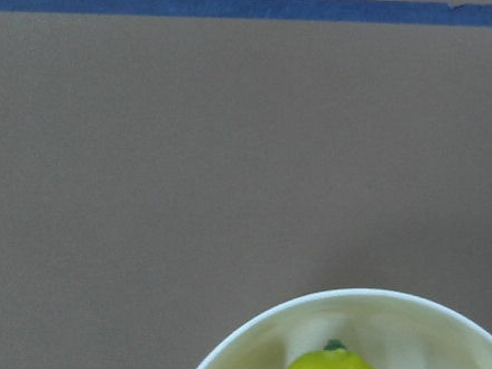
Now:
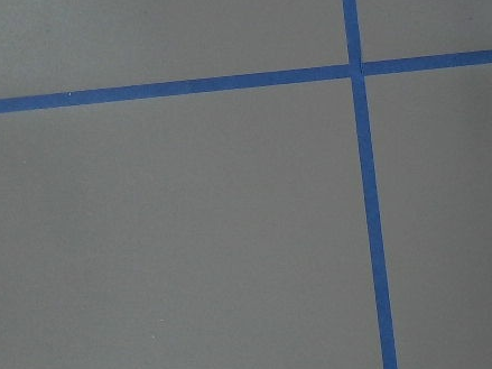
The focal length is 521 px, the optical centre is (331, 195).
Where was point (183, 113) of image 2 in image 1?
out of view
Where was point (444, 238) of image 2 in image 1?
out of view
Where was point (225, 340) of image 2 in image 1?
out of view
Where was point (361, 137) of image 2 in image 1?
out of view
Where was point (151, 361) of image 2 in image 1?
out of view
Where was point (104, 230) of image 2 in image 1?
out of view
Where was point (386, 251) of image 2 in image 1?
out of view
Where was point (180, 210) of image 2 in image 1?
out of view
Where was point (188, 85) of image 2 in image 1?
out of view
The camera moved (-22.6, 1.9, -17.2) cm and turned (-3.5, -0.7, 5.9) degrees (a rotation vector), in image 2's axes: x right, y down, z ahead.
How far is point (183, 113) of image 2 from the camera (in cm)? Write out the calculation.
Match in image 1: out of view, so can't triangulate
Depth by eye ≈ 37.4 cm
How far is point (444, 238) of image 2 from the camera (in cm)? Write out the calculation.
Match in image 1: out of view, so can't triangulate
Depth by eye ≈ 37.6 cm
